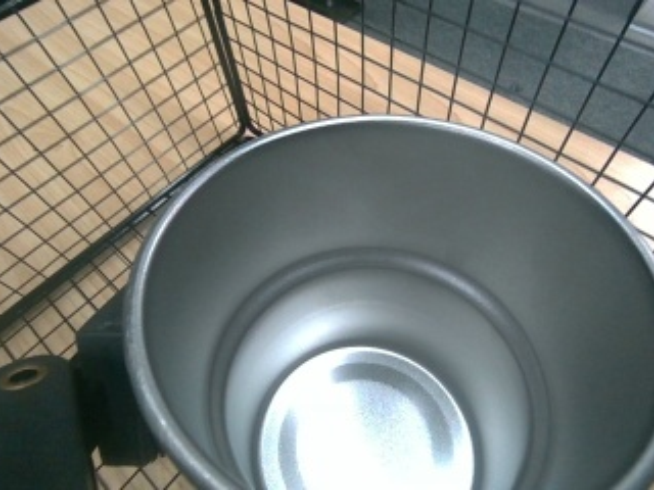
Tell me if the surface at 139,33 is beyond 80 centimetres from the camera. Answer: No
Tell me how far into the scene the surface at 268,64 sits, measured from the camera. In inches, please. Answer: Roughly 12.2 inches
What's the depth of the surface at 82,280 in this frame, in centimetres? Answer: Roughly 22.6 centimetres
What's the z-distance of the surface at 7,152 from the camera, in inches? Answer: Roughly 11.1 inches
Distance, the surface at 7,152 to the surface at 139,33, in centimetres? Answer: Roughly 13.4 centimetres
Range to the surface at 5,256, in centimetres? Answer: Roughly 23.8 centimetres
